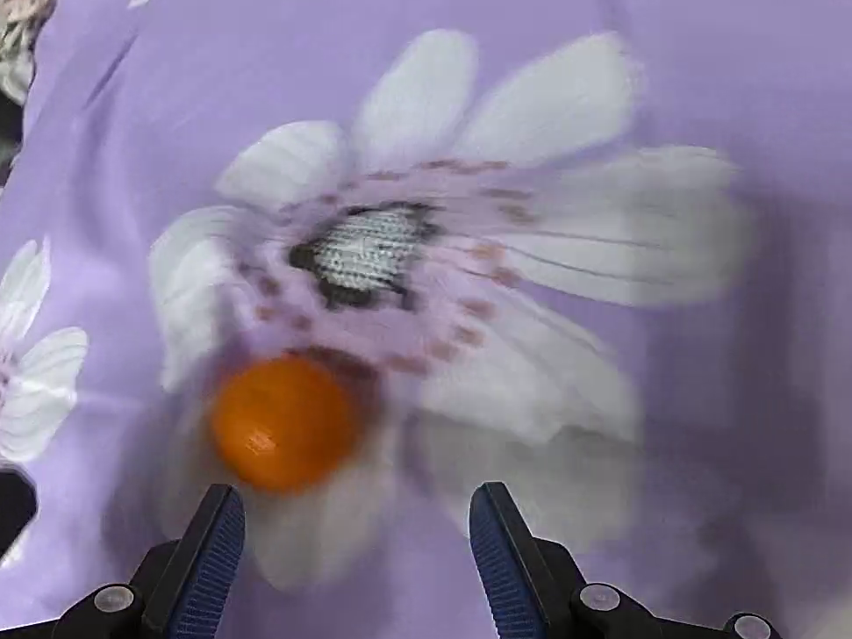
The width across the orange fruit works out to 47 mm.
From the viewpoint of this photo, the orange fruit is 159 mm away.
